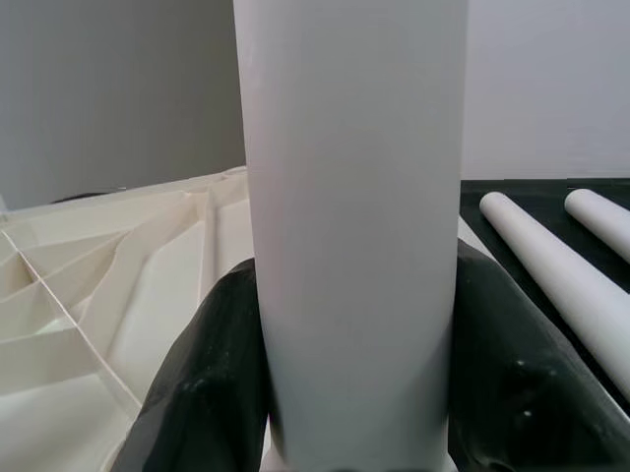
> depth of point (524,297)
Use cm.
6.4 centimeters
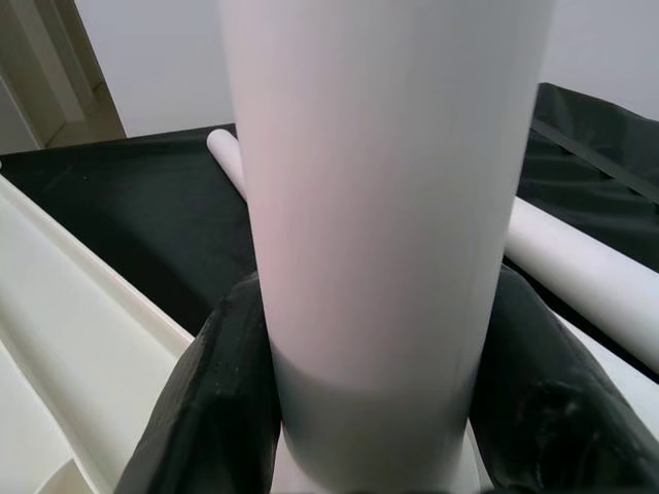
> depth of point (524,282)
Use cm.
7.1 centimeters
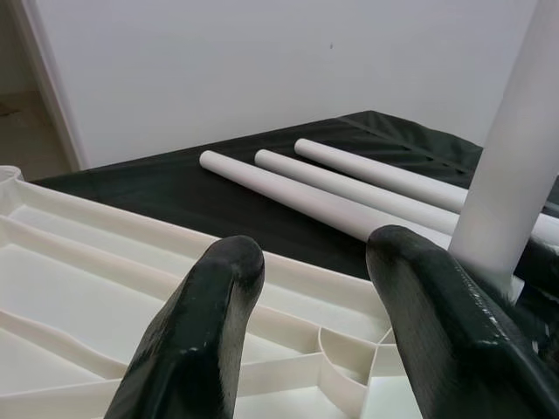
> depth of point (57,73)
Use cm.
49.3 centimeters
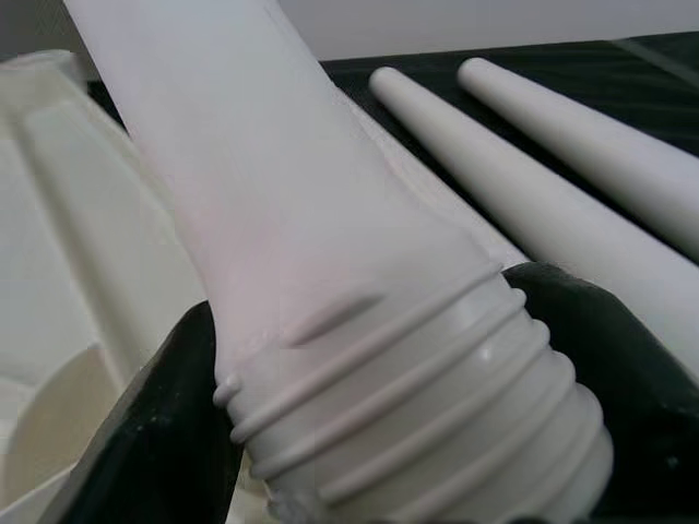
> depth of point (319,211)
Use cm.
6.3 centimeters
